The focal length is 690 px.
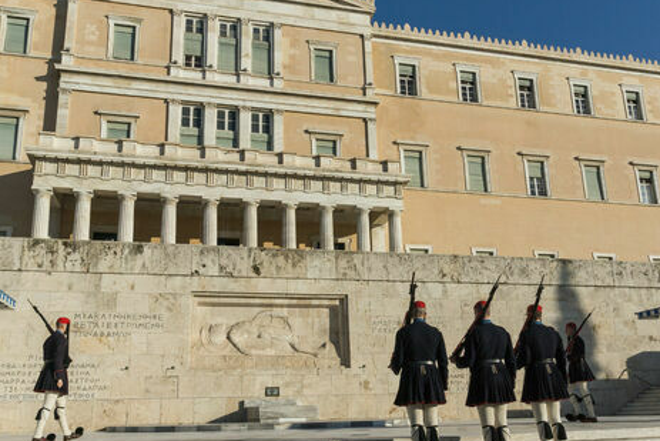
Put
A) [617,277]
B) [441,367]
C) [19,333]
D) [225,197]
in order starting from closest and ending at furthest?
[441,367]
[19,333]
[617,277]
[225,197]

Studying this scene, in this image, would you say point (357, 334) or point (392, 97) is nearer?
point (357, 334)

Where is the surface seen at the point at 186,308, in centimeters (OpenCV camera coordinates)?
(-309, 190, 1504)

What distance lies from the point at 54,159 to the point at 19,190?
3442mm

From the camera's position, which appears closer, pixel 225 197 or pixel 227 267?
pixel 227 267

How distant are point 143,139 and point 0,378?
18212 millimetres

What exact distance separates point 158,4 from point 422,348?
28296mm

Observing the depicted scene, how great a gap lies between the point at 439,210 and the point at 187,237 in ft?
40.0

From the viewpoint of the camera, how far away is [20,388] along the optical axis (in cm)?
1364

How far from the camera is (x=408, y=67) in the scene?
3605 cm

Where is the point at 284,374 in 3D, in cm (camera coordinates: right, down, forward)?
(-98, 332, 1500)

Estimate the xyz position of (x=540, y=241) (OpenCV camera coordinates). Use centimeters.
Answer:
(1085, 110, 3492)

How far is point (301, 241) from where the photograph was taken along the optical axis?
31.2 metres

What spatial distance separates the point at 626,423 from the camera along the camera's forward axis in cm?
1244

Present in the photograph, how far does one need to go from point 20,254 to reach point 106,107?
1696cm

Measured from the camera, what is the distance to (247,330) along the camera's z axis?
608 inches

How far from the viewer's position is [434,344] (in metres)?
8.28

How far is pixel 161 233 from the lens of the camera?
27.4 m

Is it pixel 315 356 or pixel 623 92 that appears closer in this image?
pixel 315 356

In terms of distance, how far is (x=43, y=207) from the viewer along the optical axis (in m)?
26.3

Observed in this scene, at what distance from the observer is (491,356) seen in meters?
8.40

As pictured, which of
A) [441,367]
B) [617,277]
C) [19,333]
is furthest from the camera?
[617,277]

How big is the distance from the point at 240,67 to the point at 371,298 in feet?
63.1
